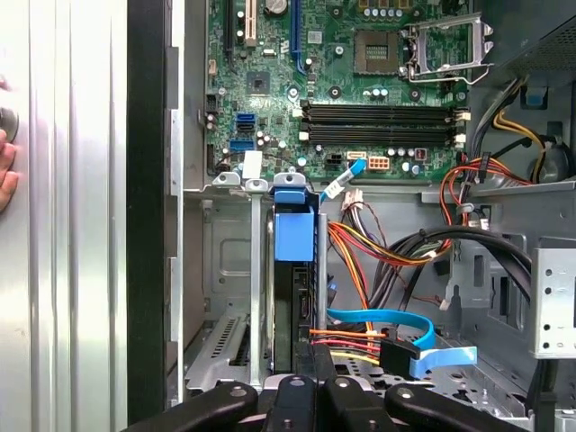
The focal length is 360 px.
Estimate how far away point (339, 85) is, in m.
0.334
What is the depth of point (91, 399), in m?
0.358
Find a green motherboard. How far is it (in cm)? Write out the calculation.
Pixel: (274, 98)
Opposite edges: (207, 89), (466, 91)
Apparent span = sqrt((466 - 207)^2 + (91 - 89)^2) = 259 px
True span: about 24.4 cm
Depth = focal length * true span / apparent span = 360 * 24.4 / 259 = 33.9 cm
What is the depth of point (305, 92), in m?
0.334
